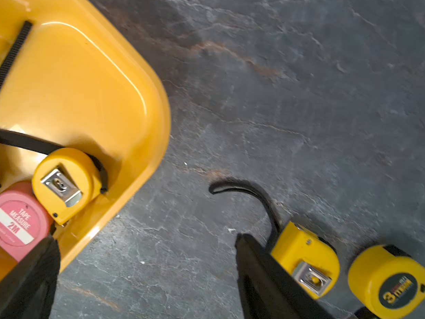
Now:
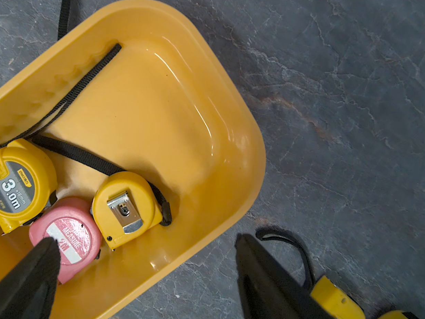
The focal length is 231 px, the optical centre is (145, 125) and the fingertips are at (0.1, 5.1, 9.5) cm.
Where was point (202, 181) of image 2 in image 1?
[141, 144]
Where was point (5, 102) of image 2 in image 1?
out of view
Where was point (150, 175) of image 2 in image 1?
[89, 147]
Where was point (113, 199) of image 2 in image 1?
[46, 176]
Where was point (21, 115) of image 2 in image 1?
out of view
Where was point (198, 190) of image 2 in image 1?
[137, 152]
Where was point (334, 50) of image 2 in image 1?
out of view
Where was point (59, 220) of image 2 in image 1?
[5, 205]
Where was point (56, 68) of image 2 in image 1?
out of view
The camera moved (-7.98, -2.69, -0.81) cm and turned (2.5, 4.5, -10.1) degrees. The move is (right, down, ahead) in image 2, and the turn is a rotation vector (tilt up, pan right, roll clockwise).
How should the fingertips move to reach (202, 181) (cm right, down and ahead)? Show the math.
Same point in image 1: (141, 144)
Lens distortion: small
With the camera's turn undone = (141, 144) rotated by (-2.5, -4.5, 10.1) degrees = (119, 152)
Parallax in x = 119 - 202 = -83 px
Pixels from centre = 119 - 145 = -26 px
Depth = (focal length * move right - pixels from centre * move ahead) / parallax = (231 * (-7.98) - (-26) * (-0.81)) / (-83) = (-1843.38 - 21.06) / (-83) = -1864.44 / (-83) = 22.5 cm
Right of the camera ≈ 5.5 cm
Down from the camera ≈ 5.0 cm
From the fingertips = (right, down, depth) - fingertips = (5.5, 5.0, 22.5) - (0.1, 5.1, 9.5) = (5.4, -0.1, 13.0) cm
Between the fingers? no
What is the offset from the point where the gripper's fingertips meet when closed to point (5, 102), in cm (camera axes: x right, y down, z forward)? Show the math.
Same point in image 1: out of view, so can't triangulate
Depth ≈ 16.6 cm
Right of the camera ≈ -10.1 cm
Down from the camera ≈ -1.5 cm
From the fingertips = (right, down, depth) - fingertips = (-10.1, -1.5, 16.6) - (0.1, 5.1, 9.5) = (-10.2, -6.6, 7.1) cm
Between the fingers? no
